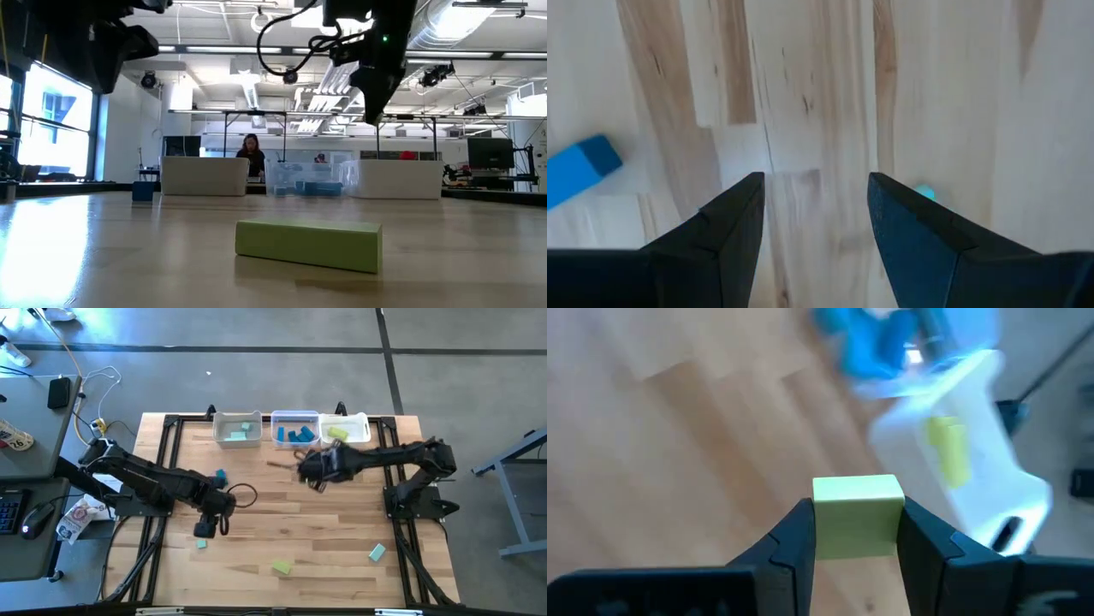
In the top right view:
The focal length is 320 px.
- How much does the wrist need to advance for the fingertips to be even with the blue block at (x=565, y=175)?
(A) 4.2 centimeters
(B) 0.9 centimeters
(C) 2.0 centimeters
(D) 9.0 centimeters
- (D) 9.0 centimeters
- Is the blue block at (x=565, y=175) positioned to the left or right of the gripper in this frame?
(A) left
(B) right
- (A) left
